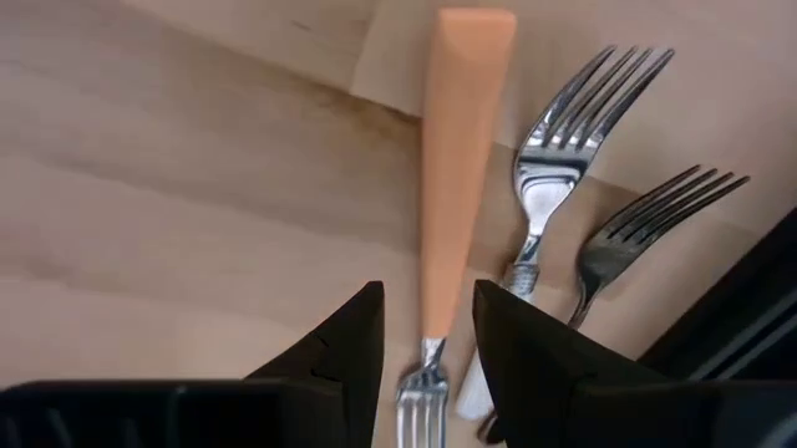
to point at the silver fork at x=688, y=193 how must the gripper move in left right and up down
Answer:
8.5 cm right / 2.0 cm up
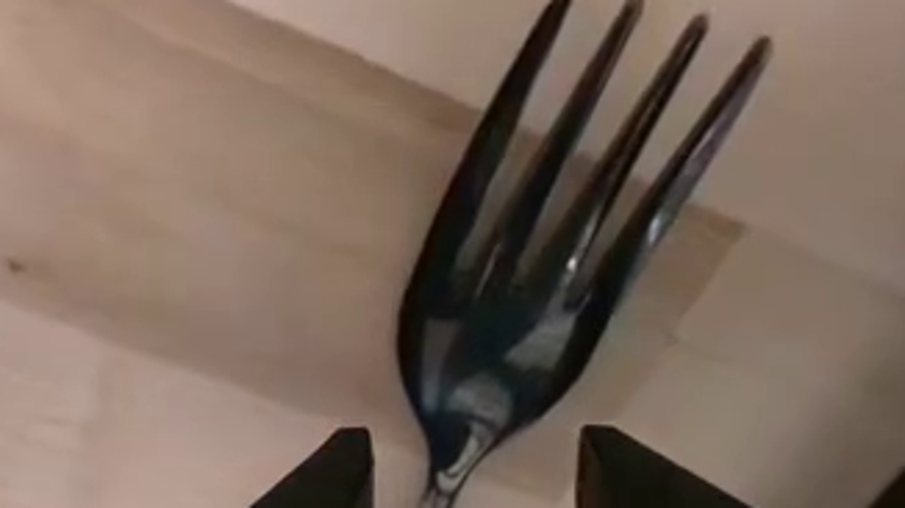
to point at the dark fork at x=509, y=303 how must the gripper move in left right and up down
Answer:
0.1 cm right / 2.1 cm up
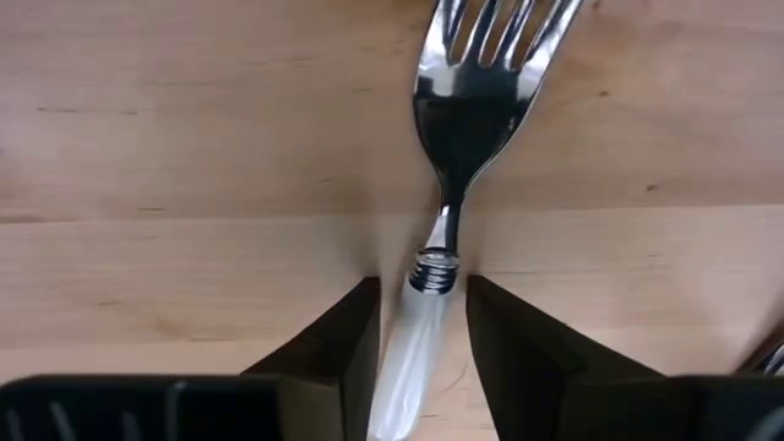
to point at the fork at x=474, y=96 how must the gripper move in left right and up down
Answer:
0.5 cm right / 5.2 cm up
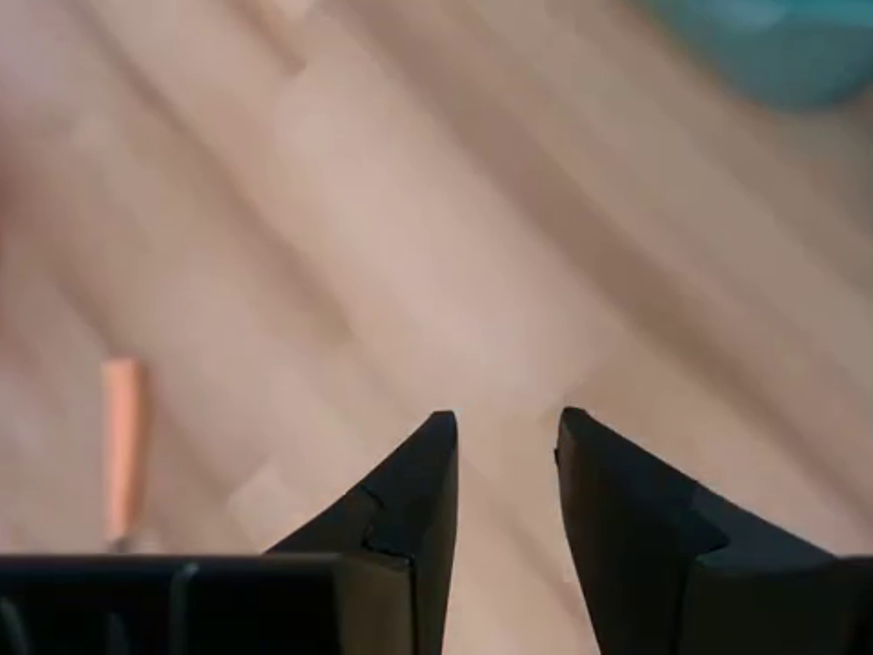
to point at the blue bin at x=799, y=51 how must the gripper move in left right and up down
Answer:
11.4 cm right / 7.6 cm up
